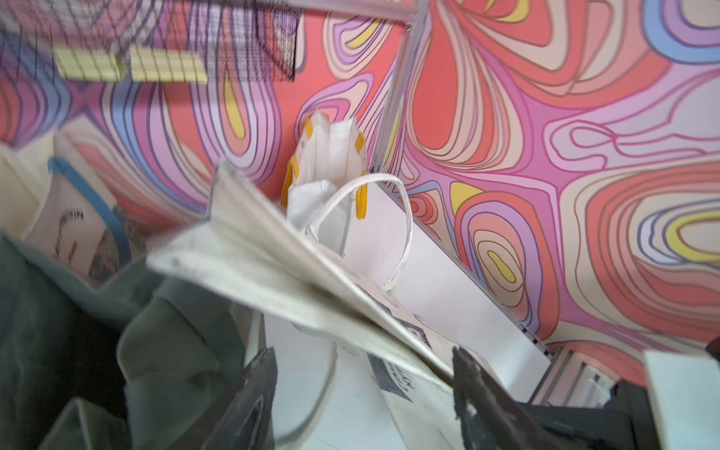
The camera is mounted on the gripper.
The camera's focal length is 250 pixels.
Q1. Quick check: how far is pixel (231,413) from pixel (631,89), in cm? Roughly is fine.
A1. roughly 63 cm

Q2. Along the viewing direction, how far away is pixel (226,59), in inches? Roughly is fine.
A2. Looks like 20 in.

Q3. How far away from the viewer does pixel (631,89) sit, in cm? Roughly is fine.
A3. The depth is 41 cm.

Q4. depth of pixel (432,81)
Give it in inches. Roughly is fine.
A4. That's 27 in.

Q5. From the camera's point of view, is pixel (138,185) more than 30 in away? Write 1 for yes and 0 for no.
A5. 0

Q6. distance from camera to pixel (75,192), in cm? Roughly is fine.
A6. About 37 cm.

